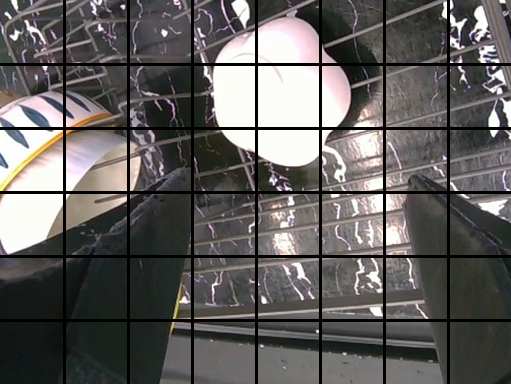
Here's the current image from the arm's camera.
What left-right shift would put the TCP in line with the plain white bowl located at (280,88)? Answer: 1.0 centimeters left.
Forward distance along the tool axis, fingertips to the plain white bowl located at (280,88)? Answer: Around 10.4 centimeters.
